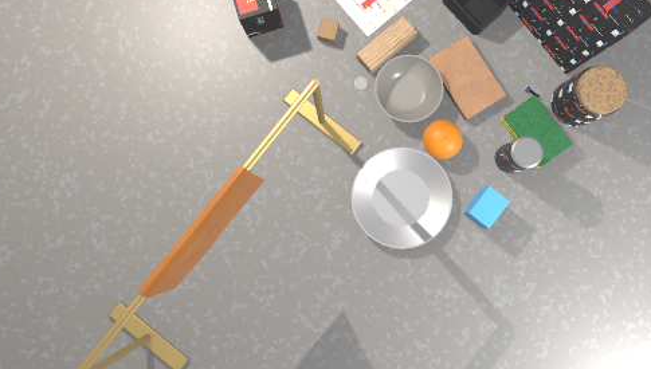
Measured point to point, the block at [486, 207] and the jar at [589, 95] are 0.25 meters apart.
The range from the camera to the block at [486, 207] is 1.24 meters.
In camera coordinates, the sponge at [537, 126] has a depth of 1.28 meters.
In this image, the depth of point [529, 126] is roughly 1.28 meters.
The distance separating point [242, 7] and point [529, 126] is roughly 0.54 meters.
